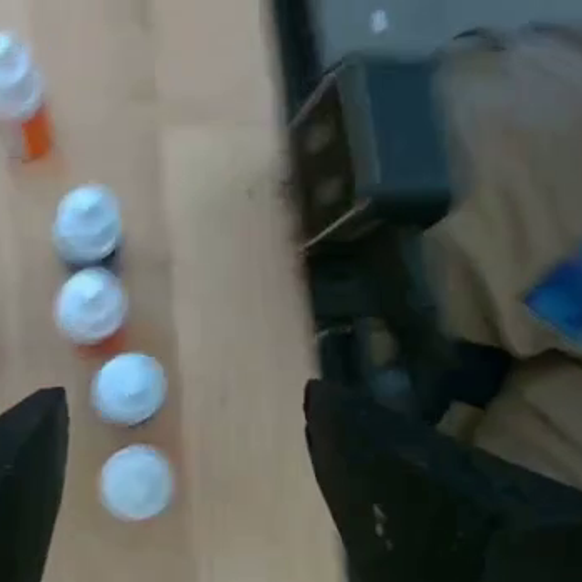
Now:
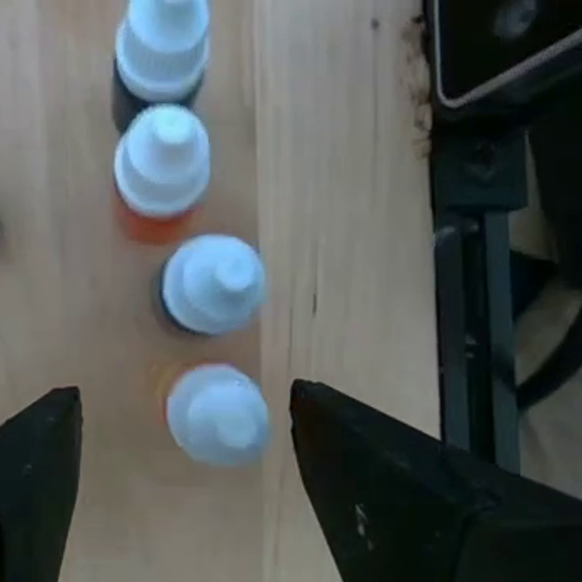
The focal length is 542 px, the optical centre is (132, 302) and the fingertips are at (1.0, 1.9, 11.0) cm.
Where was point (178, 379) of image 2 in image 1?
[107, 460]
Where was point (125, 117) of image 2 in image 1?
[70, 270]
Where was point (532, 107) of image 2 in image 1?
[360, 244]
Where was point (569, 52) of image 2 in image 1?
[357, 215]
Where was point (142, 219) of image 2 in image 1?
[77, 345]
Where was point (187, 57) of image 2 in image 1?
[100, 237]
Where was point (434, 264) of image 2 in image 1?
[316, 357]
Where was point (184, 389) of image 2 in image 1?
[106, 465]
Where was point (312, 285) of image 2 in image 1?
[219, 384]
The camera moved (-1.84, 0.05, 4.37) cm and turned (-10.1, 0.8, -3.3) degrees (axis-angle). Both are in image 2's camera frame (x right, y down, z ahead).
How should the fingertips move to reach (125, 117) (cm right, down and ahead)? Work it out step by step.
Match in image 1: (70, 270)
Lens distortion: small
With the camera's turn undone = (70, 270) rotated by (10.1, -0.8, 3.3) degrees = (65, 168)
Shift in x = 65 - 125 = -60 px
Pixels from centre = 65 - 132 = -67 px
Depth = (focal length * move right - pixels from centre * move ahead) / shift = (542 * (-1.84) - (-67) * 4.37) / (-60) = (-997.28 - (-292.79)) / (-60) = -704.49 / (-60) = 11.7 cm
Right of the camera = (x - centre x) * depth / focal length = (125 - 132) * 11.7 / 542 = -0.2 cm
Down from the camera = (y - centre y) * depth / focal length = (117 - 302) * 11.7 / 542 = -4.0 cm
From the fingertips = (right, down, depth) - fingertips = (-0.2, -4.0, 11.7) - (1.0, 1.9, 11.0) = (-1.2, -5.9, 0.7) cm
Between the fingers? no
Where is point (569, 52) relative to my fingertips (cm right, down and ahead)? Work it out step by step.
Match in image 1: (357, 215)
Lens distortion: small
With the camera's turn undone = (357, 215) rotated by (10.1, -0.8, 3.3) degrees = (365, 128)
Shift in x = 365 - 569 = -204 px
Pixels from centre = 365 - 132 = 233 px
Depth = (focal length * move right - pixels from centre * move ahead) / shift = (542 * (-1.84) - 233 * 4.37) / (-204) = (-997.28 - 1018.21) / (-204) = -2015.49 / (-204) = 9.9 cm
Right of the camera = (x - centre x) * depth / focal length = (569 - 132) * 9.9 / 542 = 8.0 cm
Down from the camera = (y - centre y) * depth / focal length = (52 - 302) * 9.9 / 542 = -4.6 cm
From the fingertips = (right, down, depth) - fingertips = (8.0, -4.6, 9.9) - (1.0, 1.9, 11.0) = (7.0, -6.5, -1.1) cm
Between the fingers? no
